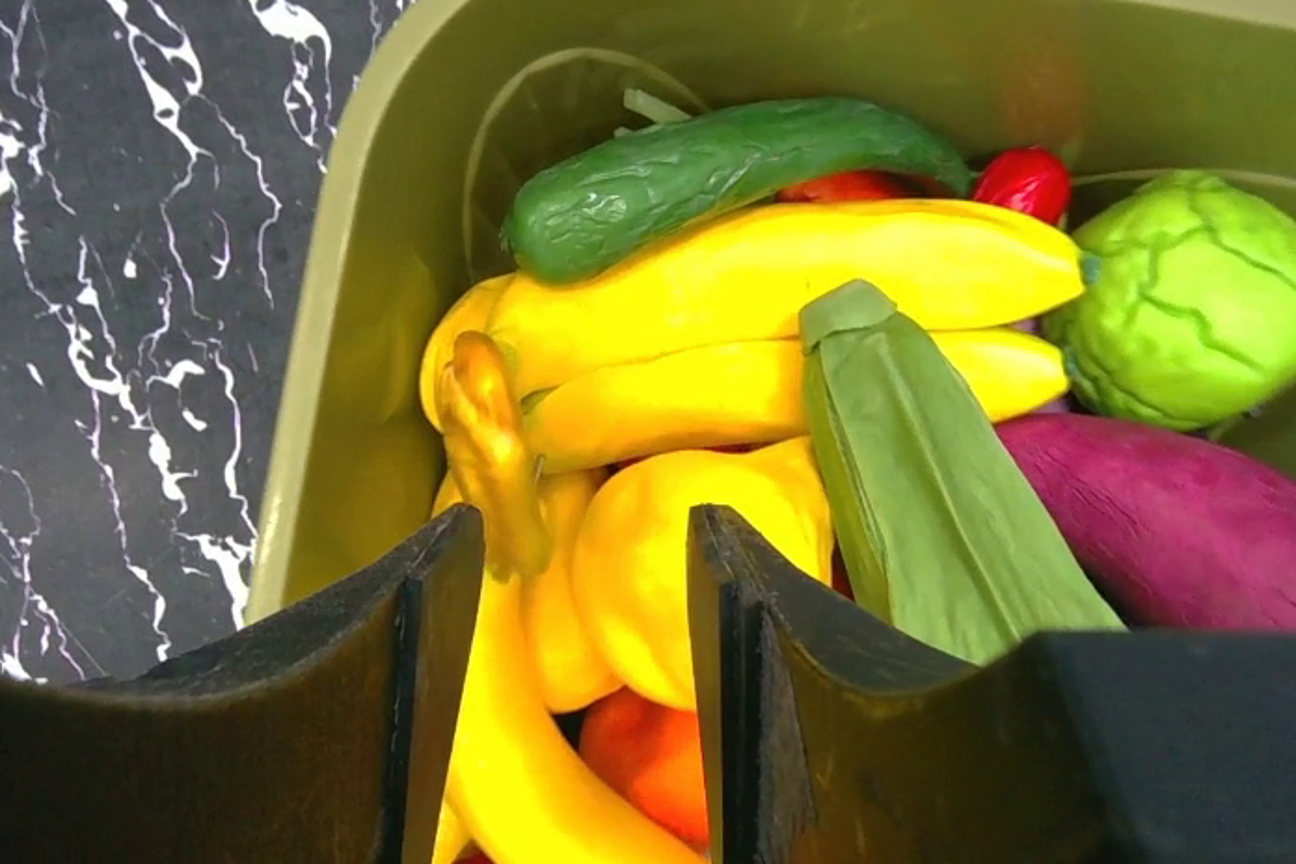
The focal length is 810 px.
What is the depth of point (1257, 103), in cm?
18.6
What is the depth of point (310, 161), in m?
0.331
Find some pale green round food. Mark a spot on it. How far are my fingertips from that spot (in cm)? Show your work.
Where the fingertips would meet: at (581, 518), depth ≈ 14.9 cm
Pale green round food: at (1203, 315), depth ≈ 20.4 cm
Forward = object depth - fingertip depth = 20.4 - 14.9 = 5.5 cm
Right of the fingertips ≈ 15.5 cm
Down from the fingertips ≈ -4.5 cm
Straight-line distance = sqrt(forward^2 + right^2 + down^2) = sqrt(5.5^2 + 15.5^2 + (-4.5)^2) = 17.1 cm
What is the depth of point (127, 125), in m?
0.330
